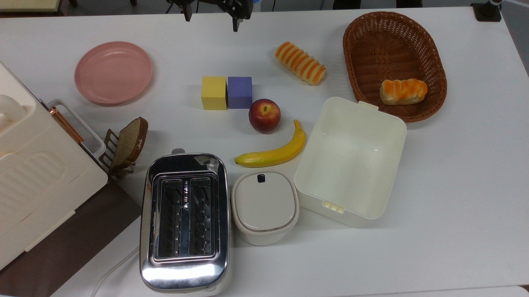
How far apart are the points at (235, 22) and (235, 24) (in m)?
0.007
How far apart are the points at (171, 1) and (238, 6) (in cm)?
11.8
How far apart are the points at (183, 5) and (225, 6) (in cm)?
8.4
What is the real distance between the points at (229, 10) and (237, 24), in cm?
4.7
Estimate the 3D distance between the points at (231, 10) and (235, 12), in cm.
0.9
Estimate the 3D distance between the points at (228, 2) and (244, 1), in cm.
4.1
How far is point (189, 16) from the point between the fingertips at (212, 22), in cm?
4.4
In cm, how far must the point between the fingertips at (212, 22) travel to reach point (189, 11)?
4.5
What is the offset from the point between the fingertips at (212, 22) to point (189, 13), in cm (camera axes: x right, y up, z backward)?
-4.2, 1.3, 0.9
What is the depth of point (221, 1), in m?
0.615
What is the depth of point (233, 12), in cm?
63.7
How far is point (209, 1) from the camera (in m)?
0.628
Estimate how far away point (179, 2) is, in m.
0.646
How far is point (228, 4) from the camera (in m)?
0.630
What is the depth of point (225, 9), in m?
0.628
